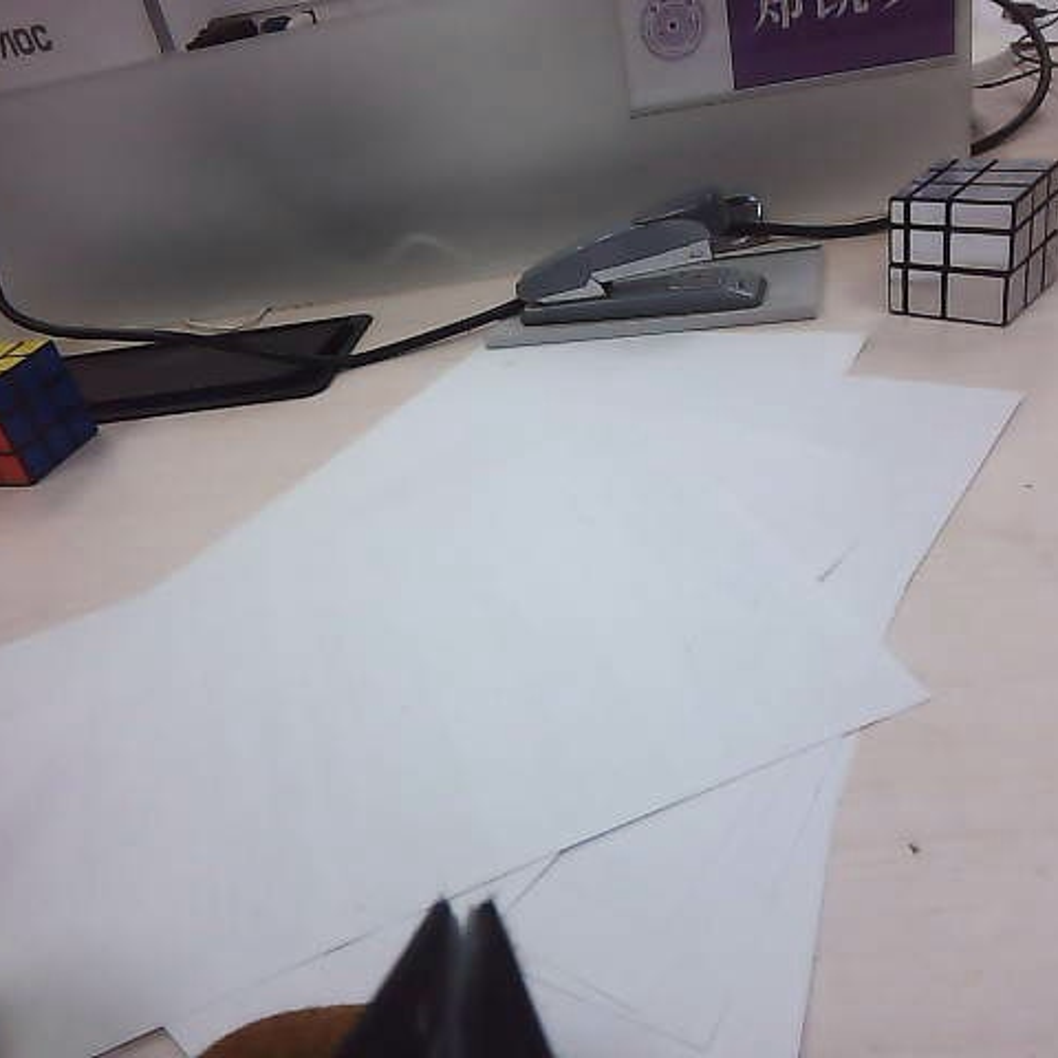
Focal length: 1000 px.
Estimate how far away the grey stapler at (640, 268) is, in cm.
51.5
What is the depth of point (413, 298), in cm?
65.8
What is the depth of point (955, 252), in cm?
45.2
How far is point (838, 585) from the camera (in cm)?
33.1
